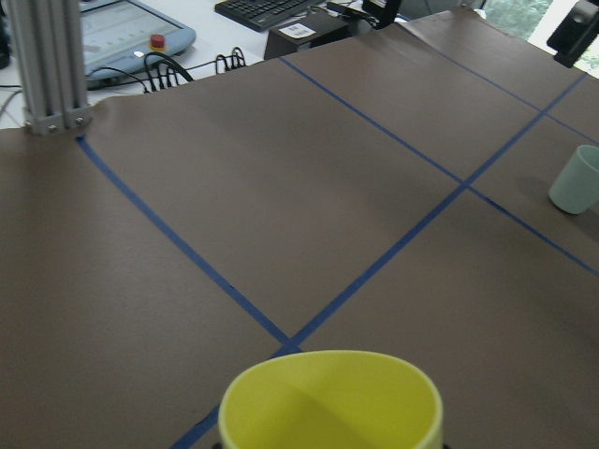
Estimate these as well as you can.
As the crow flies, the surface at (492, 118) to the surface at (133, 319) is 0.733m.
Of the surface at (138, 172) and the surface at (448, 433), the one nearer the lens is the surface at (448, 433).
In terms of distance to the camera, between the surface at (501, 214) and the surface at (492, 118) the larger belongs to the surface at (492, 118).
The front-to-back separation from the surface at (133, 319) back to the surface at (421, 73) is 0.500m.
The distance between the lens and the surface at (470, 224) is 0.587m.
